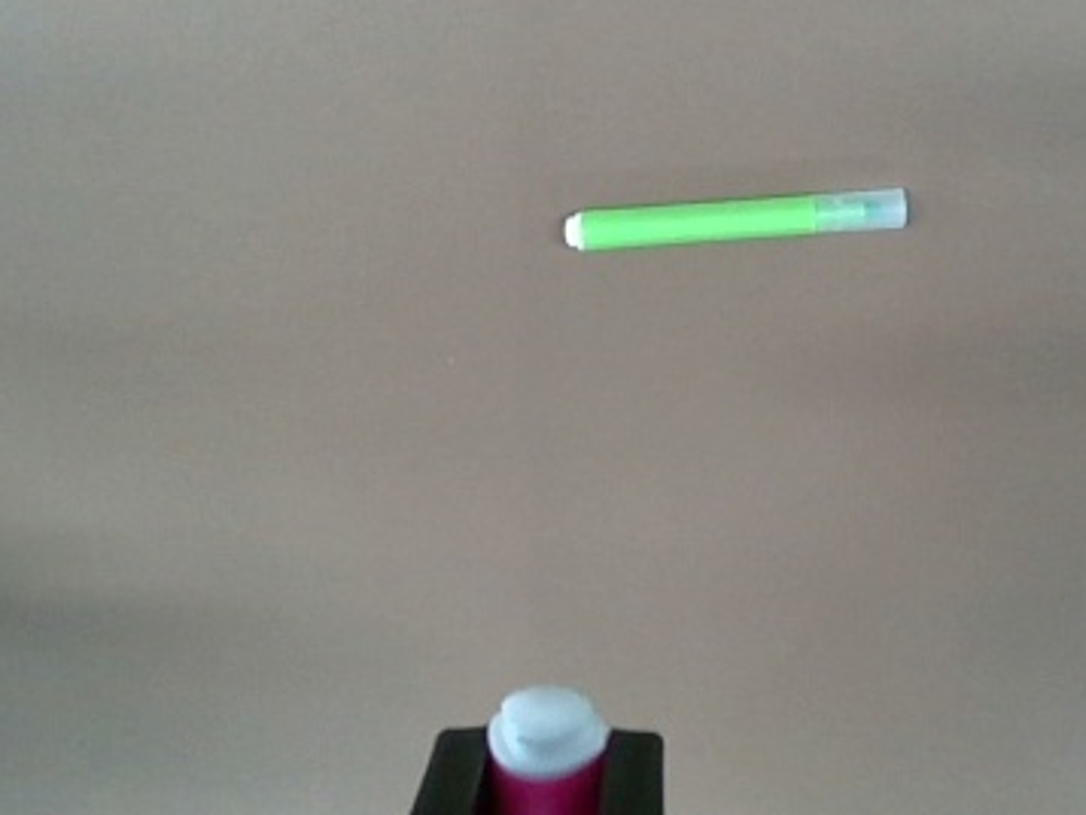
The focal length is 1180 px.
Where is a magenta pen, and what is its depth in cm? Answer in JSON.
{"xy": [549, 731], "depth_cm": 14.5}
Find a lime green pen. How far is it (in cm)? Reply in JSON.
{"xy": [597, 229], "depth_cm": 47.0}
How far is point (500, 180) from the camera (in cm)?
46.7
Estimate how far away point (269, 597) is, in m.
0.55
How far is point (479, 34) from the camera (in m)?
0.45
